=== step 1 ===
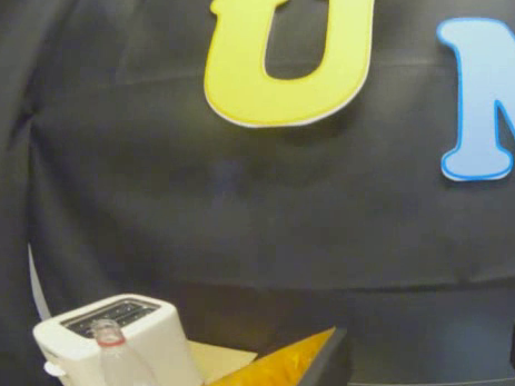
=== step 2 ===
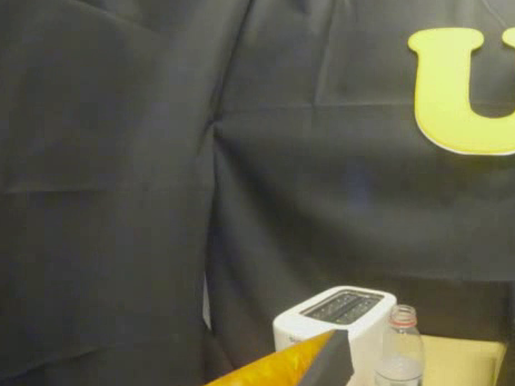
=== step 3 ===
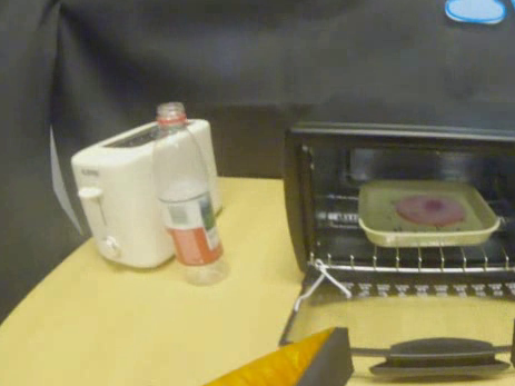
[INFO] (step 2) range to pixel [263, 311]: 35.9 inches
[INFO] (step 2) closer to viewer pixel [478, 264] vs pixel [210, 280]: Pixel [478, 264]
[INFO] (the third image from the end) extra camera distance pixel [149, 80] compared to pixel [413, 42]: 7.0 inches
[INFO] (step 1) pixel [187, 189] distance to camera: 25.4 inches
